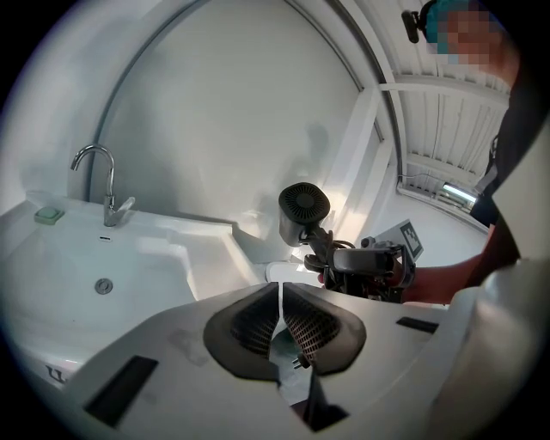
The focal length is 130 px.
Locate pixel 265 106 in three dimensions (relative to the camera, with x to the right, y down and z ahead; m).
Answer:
(-0.061, -0.622, 0.573)

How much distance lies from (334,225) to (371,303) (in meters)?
1.23

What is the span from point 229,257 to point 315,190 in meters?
0.40

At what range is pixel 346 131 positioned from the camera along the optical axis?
1.00 metres

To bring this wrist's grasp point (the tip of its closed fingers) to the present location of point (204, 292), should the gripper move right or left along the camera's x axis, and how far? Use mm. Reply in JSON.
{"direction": "left", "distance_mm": 190}

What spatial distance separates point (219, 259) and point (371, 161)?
2.17m

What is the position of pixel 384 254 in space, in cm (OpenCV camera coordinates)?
(13.9, 4.5, 13.6)

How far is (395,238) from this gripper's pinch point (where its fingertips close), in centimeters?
18.4

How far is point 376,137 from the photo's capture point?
1.40 metres

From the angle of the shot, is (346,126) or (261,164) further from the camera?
(346,126)

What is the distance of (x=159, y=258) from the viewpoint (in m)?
0.34

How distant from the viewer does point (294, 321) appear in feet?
0.29

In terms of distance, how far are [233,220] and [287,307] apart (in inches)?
28.12

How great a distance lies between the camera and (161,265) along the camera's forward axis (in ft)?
1.07

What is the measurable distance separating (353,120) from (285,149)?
86.7 cm

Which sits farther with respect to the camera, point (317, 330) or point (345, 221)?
point (345, 221)

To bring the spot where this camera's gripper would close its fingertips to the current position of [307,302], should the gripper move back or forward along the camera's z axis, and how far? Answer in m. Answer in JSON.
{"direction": "back", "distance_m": 0.035}

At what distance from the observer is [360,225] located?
67.03 inches

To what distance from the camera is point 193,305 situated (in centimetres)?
6.3

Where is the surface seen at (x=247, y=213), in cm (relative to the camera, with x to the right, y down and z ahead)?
(-18.2, -3.9, 79.5)

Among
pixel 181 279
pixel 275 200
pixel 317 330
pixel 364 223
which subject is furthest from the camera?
pixel 364 223

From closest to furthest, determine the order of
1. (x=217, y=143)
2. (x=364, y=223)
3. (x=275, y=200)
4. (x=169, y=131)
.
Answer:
1. (x=169, y=131)
2. (x=217, y=143)
3. (x=275, y=200)
4. (x=364, y=223)

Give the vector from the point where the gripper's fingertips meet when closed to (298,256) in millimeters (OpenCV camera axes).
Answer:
(217, 318, 1157)

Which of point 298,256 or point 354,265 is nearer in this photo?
point 354,265

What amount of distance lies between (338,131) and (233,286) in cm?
136.3

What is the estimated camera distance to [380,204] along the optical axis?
2.10m

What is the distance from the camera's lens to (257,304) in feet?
0.25
